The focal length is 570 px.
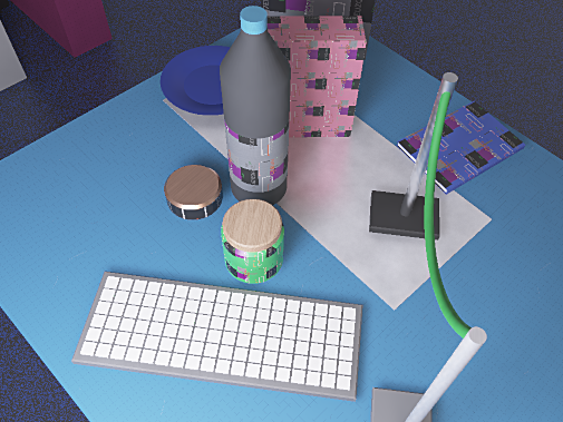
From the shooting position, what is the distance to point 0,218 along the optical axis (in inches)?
33.69

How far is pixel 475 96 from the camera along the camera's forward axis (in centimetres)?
207.5

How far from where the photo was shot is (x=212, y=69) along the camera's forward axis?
104.5cm

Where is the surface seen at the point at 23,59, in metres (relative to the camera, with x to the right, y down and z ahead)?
(-0.940, -0.554, 2.140)

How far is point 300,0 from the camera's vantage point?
99.4cm

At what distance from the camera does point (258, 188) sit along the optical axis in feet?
2.729

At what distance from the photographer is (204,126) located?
96.8 cm

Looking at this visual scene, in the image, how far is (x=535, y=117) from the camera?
6.620ft

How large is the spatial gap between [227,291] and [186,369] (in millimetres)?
118

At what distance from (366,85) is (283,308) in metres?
0.482

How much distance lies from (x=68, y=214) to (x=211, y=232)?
215 mm

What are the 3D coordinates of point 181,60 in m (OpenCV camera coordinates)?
(-0.181, -0.271, 1.042)

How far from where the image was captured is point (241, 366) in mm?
710

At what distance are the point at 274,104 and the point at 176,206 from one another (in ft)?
0.758

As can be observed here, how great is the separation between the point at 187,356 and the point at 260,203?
8.58 inches

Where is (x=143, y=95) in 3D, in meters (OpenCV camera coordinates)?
(-0.241, -0.202, 1.011)

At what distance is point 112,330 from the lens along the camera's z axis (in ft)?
2.430
